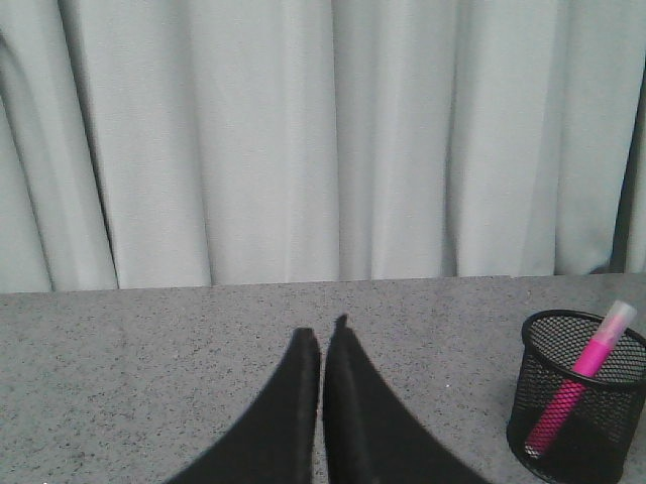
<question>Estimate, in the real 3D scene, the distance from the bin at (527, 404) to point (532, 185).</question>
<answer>~300 mm</answer>
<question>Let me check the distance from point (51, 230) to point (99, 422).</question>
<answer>~256 mm</answer>
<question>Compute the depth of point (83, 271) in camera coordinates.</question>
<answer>~579 mm</answer>
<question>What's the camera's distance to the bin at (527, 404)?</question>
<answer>~366 mm</answer>
